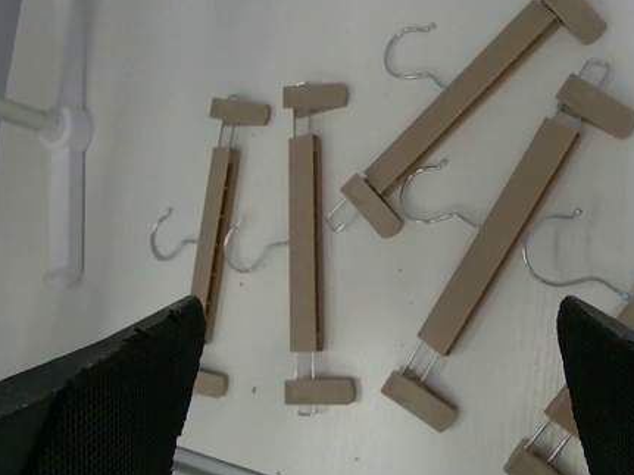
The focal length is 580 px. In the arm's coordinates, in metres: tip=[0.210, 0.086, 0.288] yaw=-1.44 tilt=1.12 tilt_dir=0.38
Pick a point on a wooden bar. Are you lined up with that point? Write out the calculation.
Wooden bar: at (550, 147)
Going straight down, the gripper lands at: (570, 324)
Error right in the image ≈ -0.004 m
Error up in the image ≈ 0.123 m
Image right, in the arm's axes = (cos(yaw), sin(yaw)) = (cos(-1.44), sin(-1.44)) = (0.130, -0.991)
Image up, in the arm's axes = (-sin(yaw), cos(yaw)) = (0.991, 0.130)
Move = error right × image right + error up × image up = -0.004 × (0.130, -0.991) + 0.123 × (0.991, 0.130) = (0.121, 0.020) m
New position = tip + move = (0.210, 0.086) + (0.121, 0.020) = (0.331, 0.106) m
Length of the move = √(0.121² + 0.020²) = 0.123 m
Lined up (within 0.02 m)? 0.123 ≥ 0.02, so no
